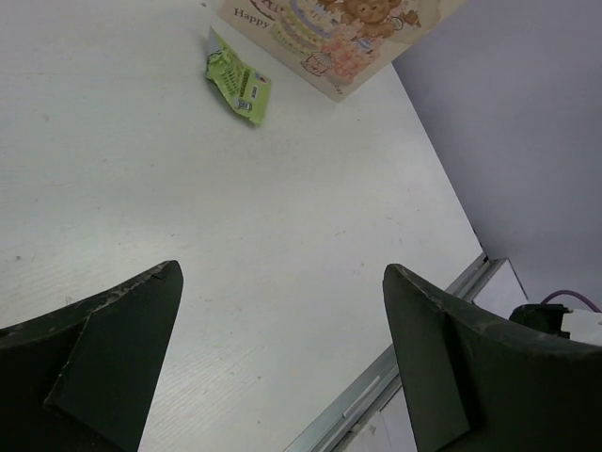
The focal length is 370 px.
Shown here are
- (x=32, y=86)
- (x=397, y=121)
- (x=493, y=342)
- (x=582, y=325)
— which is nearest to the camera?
(x=493, y=342)

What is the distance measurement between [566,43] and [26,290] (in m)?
0.769

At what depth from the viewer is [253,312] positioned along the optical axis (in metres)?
0.362

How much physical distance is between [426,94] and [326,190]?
1.302 ft

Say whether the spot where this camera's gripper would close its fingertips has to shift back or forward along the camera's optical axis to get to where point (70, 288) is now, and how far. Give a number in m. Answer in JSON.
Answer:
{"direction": "forward", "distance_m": 0.124}

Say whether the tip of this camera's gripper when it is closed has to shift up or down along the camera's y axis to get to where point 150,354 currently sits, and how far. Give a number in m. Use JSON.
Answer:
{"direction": "down", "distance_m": 0.024}

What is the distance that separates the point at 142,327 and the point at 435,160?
67.7 centimetres

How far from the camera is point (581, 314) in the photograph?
1.395ft

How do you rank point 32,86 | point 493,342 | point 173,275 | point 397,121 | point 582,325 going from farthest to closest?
1. point 397,121
2. point 582,325
3. point 32,86
4. point 173,275
5. point 493,342

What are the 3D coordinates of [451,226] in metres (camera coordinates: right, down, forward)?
(0.281, -0.006, 0.654)

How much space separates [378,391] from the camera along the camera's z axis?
43.2 cm

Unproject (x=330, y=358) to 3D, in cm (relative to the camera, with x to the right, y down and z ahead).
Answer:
(4.0, 14.0, 40.3)

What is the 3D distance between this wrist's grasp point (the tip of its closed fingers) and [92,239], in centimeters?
21.2

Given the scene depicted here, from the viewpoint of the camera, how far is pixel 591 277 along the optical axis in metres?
0.656

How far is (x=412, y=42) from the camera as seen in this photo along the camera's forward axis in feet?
1.486

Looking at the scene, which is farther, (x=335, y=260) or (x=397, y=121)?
(x=397, y=121)

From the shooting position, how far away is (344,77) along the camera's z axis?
51.0 cm

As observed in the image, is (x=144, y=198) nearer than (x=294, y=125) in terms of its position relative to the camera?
Yes

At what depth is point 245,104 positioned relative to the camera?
1.412 feet

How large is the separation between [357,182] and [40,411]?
0.489 metres

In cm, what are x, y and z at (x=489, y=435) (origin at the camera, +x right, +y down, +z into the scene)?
(3.9, 4.1, 7.2)

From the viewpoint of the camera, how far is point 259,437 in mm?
327

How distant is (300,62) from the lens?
1.644ft

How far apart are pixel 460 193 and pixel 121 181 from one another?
2.139 ft

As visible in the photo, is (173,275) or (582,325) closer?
(173,275)

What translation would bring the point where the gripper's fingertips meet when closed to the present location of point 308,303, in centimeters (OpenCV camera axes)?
(2.2, 6.5, 25.7)

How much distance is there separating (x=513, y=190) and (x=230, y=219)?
571mm
